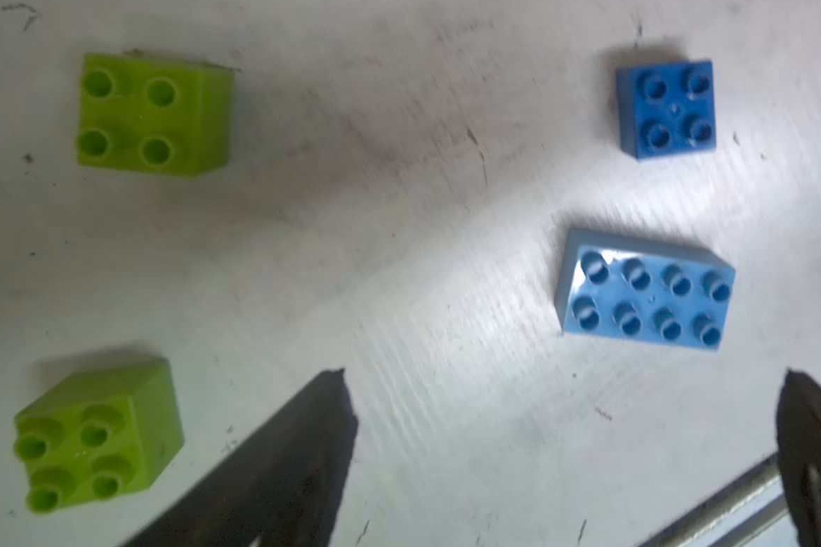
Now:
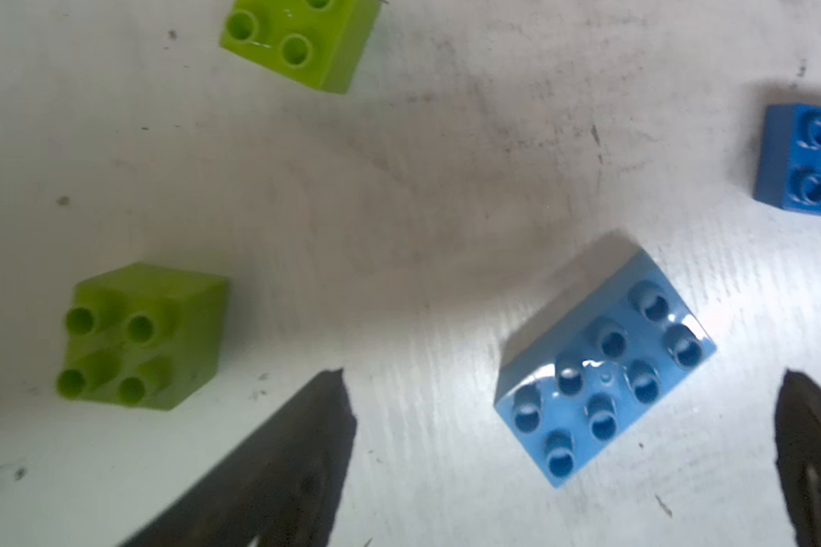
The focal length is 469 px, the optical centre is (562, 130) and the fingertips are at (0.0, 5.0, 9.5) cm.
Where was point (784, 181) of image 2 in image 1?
[636, 136]
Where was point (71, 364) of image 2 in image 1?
[36, 484]
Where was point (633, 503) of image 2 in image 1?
[579, 420]
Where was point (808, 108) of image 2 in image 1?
[643, 69]
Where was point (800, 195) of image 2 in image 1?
[648, 145]
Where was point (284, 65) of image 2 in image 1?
[150, 166]
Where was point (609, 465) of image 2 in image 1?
[552, 398]
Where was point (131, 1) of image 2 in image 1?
out of view
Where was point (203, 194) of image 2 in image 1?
[115, 296]
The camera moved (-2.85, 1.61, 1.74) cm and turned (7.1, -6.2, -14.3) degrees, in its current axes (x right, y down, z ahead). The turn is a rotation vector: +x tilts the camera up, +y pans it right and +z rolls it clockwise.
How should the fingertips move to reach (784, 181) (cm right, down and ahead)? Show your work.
Same point in image 1: (636, 136)
Lens distortion: small
Without the rotation = (636, 136) rotated by (-7.1, 6.2, 14.3) degrees = (679, 220)
Shift in x = 679 - 784 = -105 px
Pixels from centre = 679 - 562 = 117 px
Depth = (focal length * move right - pixels from centre * move ahead) / shift = (469 * (-2.85) - 117 * 1.74) / (-105) = (-1336.65 - 203.58) / (-105) = -1540.23 / (-105) = 14.7 cm
Right of the camera = (x - centre x) * depth / focal length = (784 - 562) * 14.7 / 469 = 7.0 cm
Down from the camera = (y - centre y) * depth / focal length = (181 - 130) * 14.7 / 469 = 1.6 cm
Offset = (right, down, depth) - fingertips = (7.0, 1.6, 14.7) - (0.0, 5.0, 9.5) = (7.0, -3.4, 5.2) cm
Between the fingers? no
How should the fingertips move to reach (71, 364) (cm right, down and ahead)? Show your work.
Same point in image 1: (36, 484)
Lens distortion: small, but non-square pixels can throw off triangulation
Depth by eye ≈ 13.1 cm
Right of the camera ≈ -13.8 cm
Down from the camera ≈ 6.1 cm
Offset = (right, down, depth) - fingertips = (-13.8, 6.1, 13.1) - (0.0, 5.0, 9.5) = (-13.8, 1.1, 3.6) cm
Between the fingers? no
